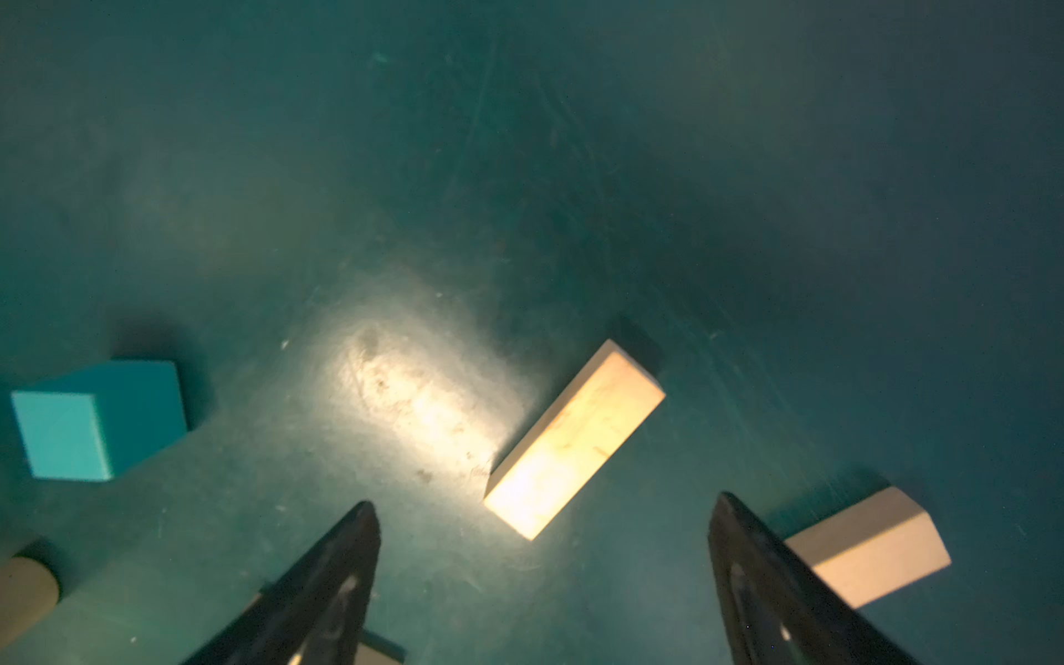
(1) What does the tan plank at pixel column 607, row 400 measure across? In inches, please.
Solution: 1.1
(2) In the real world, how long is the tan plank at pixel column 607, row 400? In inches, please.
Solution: 3.0
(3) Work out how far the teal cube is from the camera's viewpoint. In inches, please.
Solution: 5.0
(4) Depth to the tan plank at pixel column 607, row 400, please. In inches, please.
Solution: 5.2
